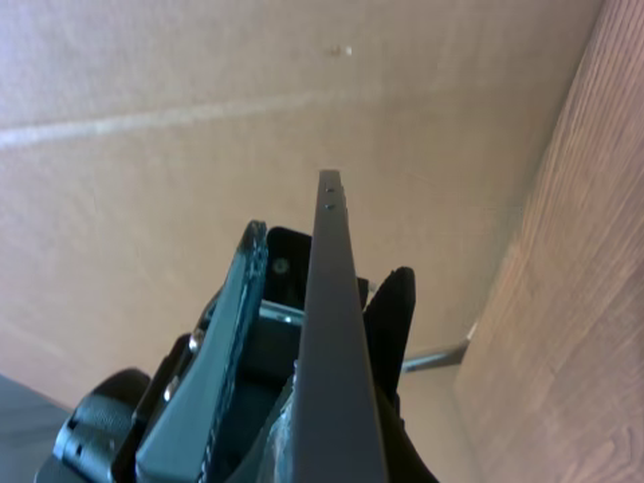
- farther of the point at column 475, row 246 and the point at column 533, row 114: The point at column 475, row 246
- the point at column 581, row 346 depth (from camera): 0.452 meters
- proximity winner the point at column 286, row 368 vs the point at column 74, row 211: The point at column 286, row 368
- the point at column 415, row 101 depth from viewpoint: 0.399 meters
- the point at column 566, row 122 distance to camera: 0.413 meters
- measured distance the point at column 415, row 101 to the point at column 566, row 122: 0.156 meters
